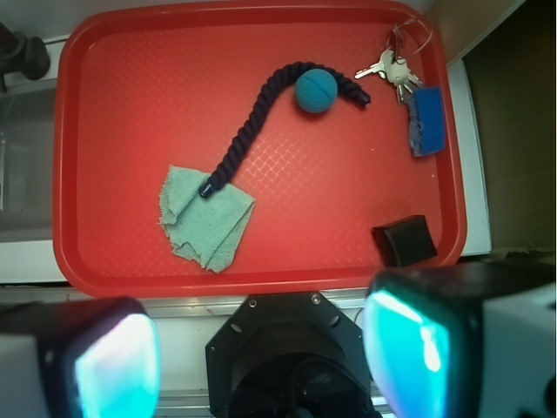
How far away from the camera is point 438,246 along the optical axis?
0.951 feet

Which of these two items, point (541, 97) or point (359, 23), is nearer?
point (541, 97)

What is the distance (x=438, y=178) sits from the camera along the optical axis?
0.296 metres

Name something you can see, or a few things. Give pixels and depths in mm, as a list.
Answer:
- dark-navy crocheted snake (249, 131): 281 mm
- cloth (204, 216): 279 mm

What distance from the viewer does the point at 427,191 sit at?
296 mm

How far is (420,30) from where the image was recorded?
0.983 ft

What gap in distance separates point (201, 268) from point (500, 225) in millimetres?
318

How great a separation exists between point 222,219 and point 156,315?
11.7cm

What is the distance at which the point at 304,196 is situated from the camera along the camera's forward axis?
0.291 m

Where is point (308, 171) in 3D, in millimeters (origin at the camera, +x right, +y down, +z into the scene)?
(45, -42, 293)

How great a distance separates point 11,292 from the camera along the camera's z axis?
0.952 ft

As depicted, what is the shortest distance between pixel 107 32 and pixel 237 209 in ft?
0.792

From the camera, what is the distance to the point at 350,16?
301 millimetres

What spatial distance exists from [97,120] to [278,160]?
0.635 feet

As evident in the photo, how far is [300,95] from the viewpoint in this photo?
275 mm

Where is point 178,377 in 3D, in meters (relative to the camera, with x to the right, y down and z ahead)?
(-0.087, 0.166, 0.282)
